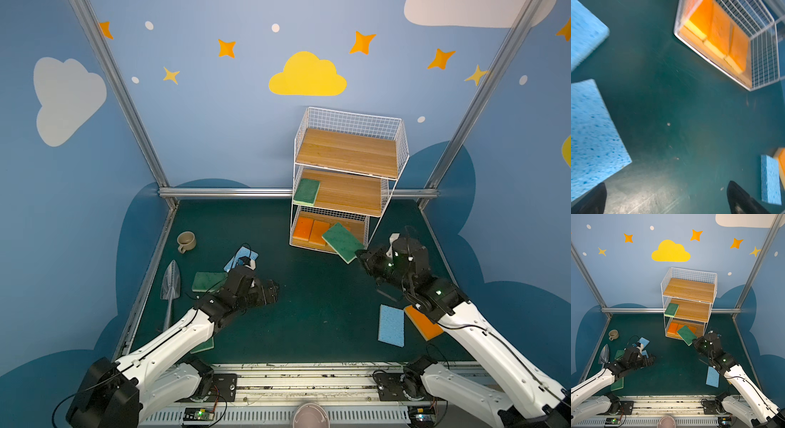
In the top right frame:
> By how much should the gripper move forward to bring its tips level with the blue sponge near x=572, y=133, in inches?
Around 2.1 inches to go.
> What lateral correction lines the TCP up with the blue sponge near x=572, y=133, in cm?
11.2 centimeters to the left to line up with the blue sponge near x=572, y=133.
